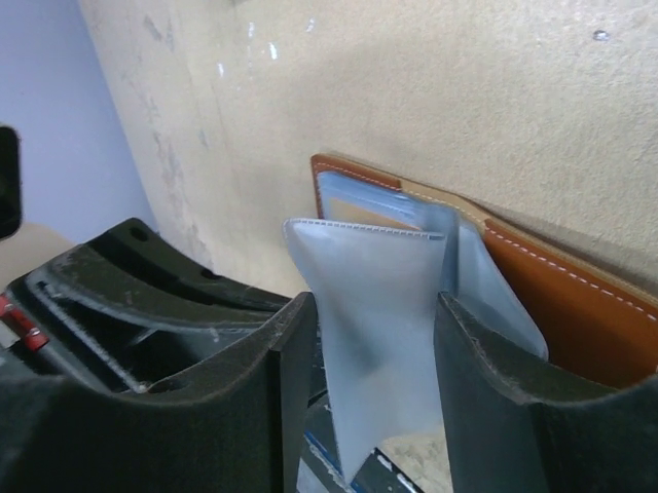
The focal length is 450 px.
The surface at (363, 206): how much farther than the surface at (193, 369)? Tell me briefly.
About 8.7 cm.
I'd like to know the distance between the surface at (363, 206) and the surface at (381, 346). Tell me briefly.
Somewhere around 5.5 cm.
The surface at (381, 346) or the surface at (565, 98): which one is farther away from the camera? Tell me briefly.
Probably the surface at (381, 346).
Is the surface at (393, 268) further back in the scene than the surface at (69, 192)?
no
distance from camera to the surface at (430, 81)? Tell me briefly.
Close to 13.4 cm.
Estimate, in the real 3D scene, the distance from the surface at (565, 98) to the surface at (193, 369). Tell me briefly.
Somewhere around 10.0 cm.
How much distance lies between the surface at (69, 192) and the surface at (393, 268), point to point? Answer in a sentence.
That's roughly 63.1 cm.
